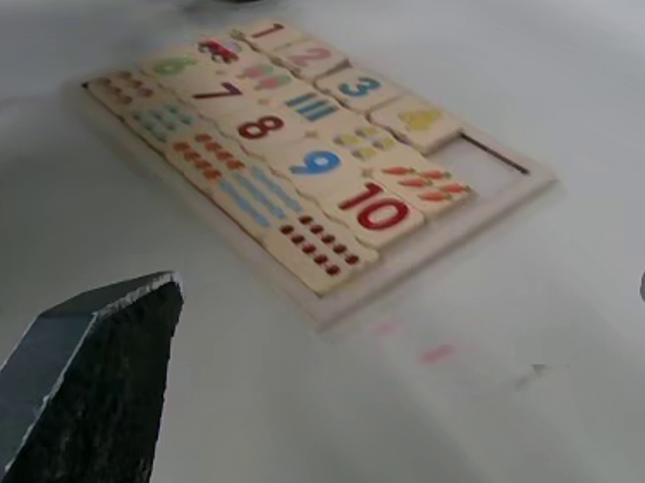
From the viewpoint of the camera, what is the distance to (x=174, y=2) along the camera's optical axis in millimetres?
410

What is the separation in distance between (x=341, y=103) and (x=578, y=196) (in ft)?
0.379

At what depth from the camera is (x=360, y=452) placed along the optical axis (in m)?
0.182

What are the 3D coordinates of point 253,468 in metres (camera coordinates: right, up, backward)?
(-0.018, -0.061, -0.179)

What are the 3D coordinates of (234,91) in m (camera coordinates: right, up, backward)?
(-0.042, 0.071, -0.320)

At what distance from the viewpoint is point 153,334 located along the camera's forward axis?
0.091m

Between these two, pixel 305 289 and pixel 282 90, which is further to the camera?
pixel 282 90

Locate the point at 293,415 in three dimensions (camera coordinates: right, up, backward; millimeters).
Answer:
(-8, -50, -192)

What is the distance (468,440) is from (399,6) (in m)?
0.297

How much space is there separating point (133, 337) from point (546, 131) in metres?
0.258

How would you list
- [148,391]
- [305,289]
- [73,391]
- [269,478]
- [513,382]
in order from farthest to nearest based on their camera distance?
1. [305,289]
2. [513,382]
3. [269,478]
4. [148,391]
5. [73,391]

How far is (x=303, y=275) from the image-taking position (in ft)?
0.752

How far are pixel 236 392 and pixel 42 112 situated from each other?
19.0 cm

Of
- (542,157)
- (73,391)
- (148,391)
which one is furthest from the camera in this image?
(542,157)

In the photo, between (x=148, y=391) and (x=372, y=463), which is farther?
(x=372, y=463)

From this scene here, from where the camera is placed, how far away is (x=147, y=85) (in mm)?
327

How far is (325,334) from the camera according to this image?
0.703 ft

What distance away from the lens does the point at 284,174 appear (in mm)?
271

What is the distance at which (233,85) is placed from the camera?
32.5 cm

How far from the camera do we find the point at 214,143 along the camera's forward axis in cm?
28.8

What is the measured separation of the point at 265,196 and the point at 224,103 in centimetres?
7.3

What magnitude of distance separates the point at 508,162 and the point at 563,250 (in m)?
0.055

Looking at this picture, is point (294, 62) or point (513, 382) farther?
point (294, 62)
